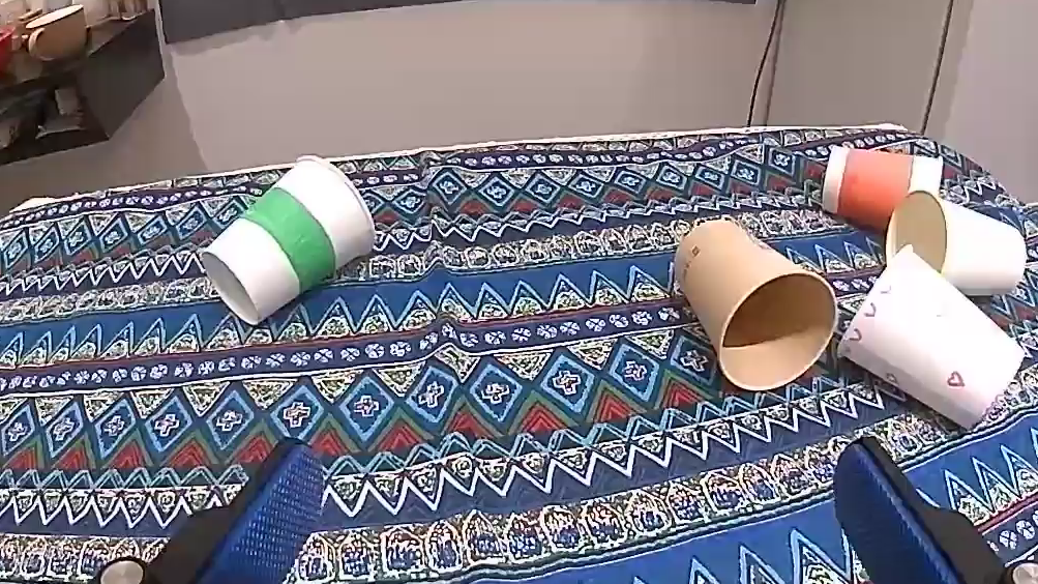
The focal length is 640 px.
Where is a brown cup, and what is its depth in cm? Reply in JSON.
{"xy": [763, 312], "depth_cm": 35.1}
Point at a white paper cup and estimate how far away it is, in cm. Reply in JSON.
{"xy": [918, 334], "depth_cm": 29.0}
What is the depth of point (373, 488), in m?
0.260
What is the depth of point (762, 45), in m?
1.282
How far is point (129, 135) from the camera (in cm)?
100.4
